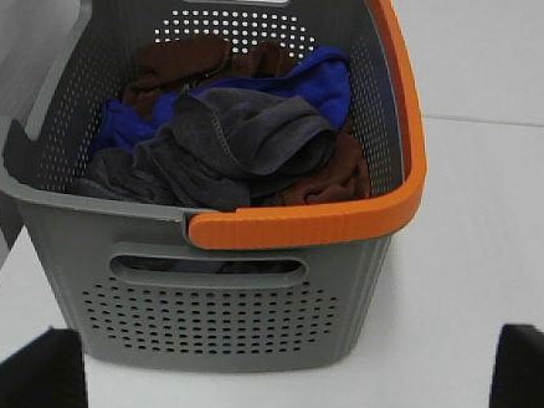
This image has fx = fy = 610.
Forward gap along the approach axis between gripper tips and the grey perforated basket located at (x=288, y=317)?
263 millimetres

